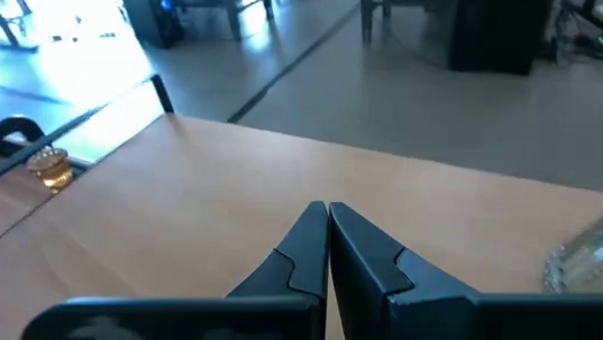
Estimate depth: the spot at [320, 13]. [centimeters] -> 353.0 centimeters
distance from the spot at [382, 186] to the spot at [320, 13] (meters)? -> 3.661 meters
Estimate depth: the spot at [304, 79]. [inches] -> 99.4 inches
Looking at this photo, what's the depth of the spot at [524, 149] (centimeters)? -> 170.9 centimeters
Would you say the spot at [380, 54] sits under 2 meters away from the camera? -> nope
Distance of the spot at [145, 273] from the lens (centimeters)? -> 17.8 centimeters
